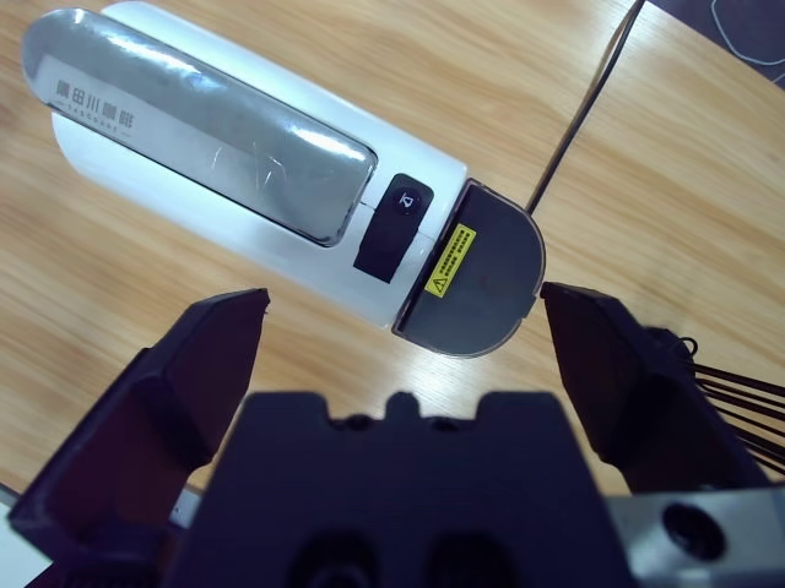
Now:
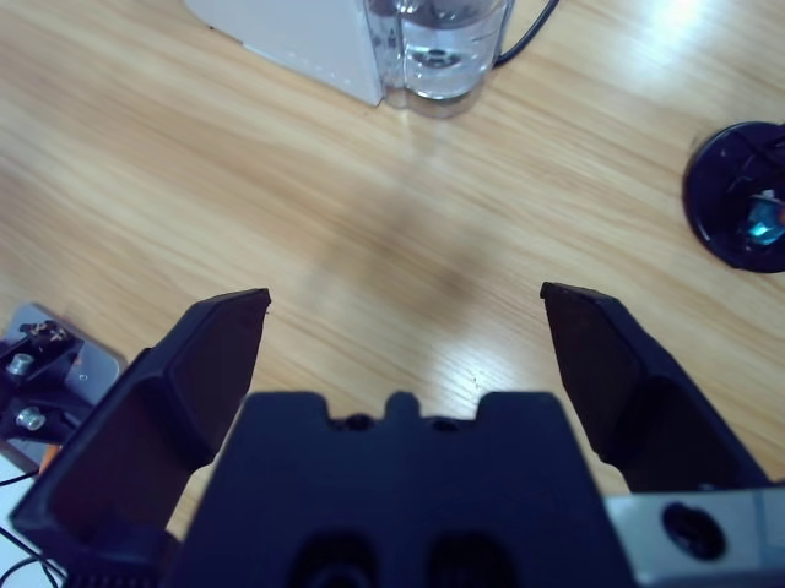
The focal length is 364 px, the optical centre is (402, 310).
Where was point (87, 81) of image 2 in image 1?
[145, 277]
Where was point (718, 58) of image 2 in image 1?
[626, 277]
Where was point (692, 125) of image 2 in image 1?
hidden
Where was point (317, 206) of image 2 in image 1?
[345, 383]
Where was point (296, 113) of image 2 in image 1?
[326, 314]
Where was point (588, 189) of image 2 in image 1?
[532, 372]
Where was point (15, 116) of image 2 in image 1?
[76, 301]
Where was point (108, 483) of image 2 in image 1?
on the gripper
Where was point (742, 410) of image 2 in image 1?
hidden
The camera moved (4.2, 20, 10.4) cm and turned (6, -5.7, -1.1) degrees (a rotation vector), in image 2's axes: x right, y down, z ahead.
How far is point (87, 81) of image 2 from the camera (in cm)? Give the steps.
Same point in image 1: (145, 277)
Lens distortion: too large to triangulate
Estimated depth ≈ 30.3 cm
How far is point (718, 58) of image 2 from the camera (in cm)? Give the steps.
Same point in image 1: (626, 277)
Lens distortion: too large to triangulate
Estimated depth ≈ 26.4 cm
